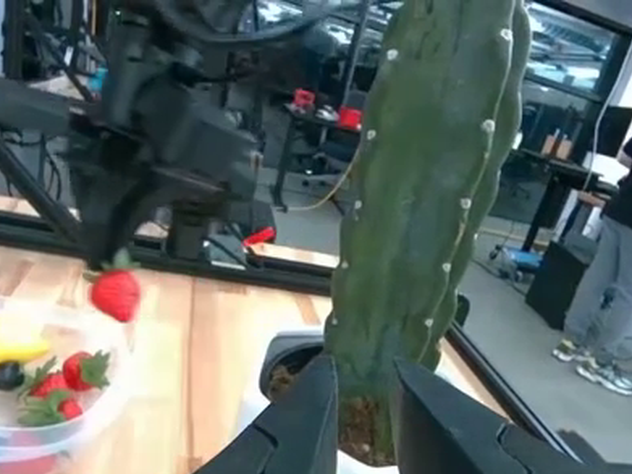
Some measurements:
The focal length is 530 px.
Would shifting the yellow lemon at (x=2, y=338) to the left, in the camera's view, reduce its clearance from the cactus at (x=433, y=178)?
No
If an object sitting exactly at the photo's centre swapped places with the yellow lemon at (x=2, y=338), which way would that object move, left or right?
Left
